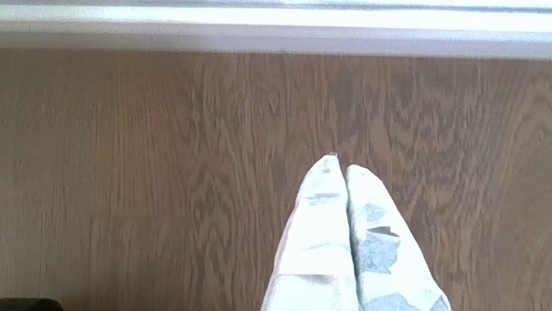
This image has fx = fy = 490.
Q: Taking 38 inches as the threshold, is pixel [10, 266] beyond it from the camera? (Y/N)
A: N
Q: i need the depth for pixel [494, 307]
No need to be exact.
A: 23 inches
Q: Could you tell me how far apart pixel [494, 307] and pixel [71, 168] really are? No need to be exact.
A: 22 inches
Q: I'd like the distance from the camera to pixel [71, 168]. No need to be exact.
A: 25 inches
Q: How far off is pixel [471, 308] from whoever took this picture? No need to be exact.
A: 23 inches
Q: Depth estimate for pixel [163, 3], please. No need to be exact.
A: 24 inches
Q: Depth to pixel [247, 258], please. No need to be exact.
A: 24 inches
